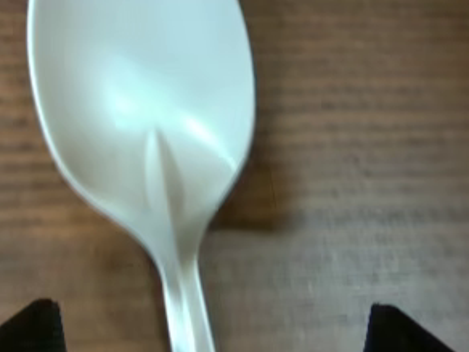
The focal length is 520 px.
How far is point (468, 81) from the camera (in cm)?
11.0
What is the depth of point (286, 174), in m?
0.109
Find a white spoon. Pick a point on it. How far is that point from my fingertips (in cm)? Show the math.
Where the fingertips would meet: pixel (212, 328), depth ≈ 9.5 cm
White spoon: pixel (142, 71), depth ≈ 8.8 cm
Ahead = object depth − fingertip depth = 8.8 − 9.5 = -0.7 cm
Right of the fingertips ≈ -1.2 cm
Down from the fingertips ≈ -4.6 cm
Straight-line distance = √(ahead² + right² + down²) = √((-0.7)² + (-1.2)² + (-4.6)²) = 4.8 cm
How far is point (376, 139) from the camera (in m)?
0.110
